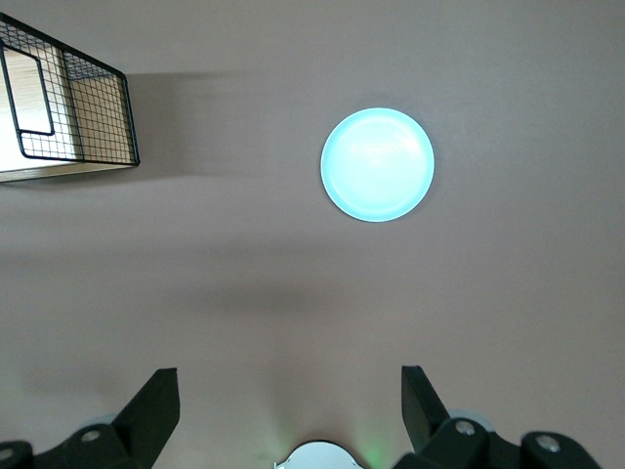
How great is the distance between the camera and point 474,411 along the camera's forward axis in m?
0.690

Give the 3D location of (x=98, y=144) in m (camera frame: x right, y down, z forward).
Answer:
(-0.327, -0.139, 0.565)

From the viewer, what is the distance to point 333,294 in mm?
678

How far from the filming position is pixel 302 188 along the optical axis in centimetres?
65.4

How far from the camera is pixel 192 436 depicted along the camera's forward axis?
74.6cm

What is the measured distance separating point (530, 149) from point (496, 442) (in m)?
0.624

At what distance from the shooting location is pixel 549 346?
0.659 m

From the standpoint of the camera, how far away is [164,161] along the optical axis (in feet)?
2.185

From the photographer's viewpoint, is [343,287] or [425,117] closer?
[425,117]

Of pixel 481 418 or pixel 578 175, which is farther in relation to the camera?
pixel 481 418

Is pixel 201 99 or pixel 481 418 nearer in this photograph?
pixel 201 99

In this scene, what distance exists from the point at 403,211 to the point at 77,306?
63.9 centimetres

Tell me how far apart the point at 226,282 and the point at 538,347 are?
22.39 inches

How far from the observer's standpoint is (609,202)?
613 millimetres

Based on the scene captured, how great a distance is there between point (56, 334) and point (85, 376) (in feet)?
0.332

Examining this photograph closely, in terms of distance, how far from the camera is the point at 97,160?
0.555 m

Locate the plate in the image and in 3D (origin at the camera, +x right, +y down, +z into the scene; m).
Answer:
(378, 164), at (0.106, -0.120, 0.633)

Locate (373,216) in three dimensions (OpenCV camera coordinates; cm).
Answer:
(9.9, -3.3, 64.2)
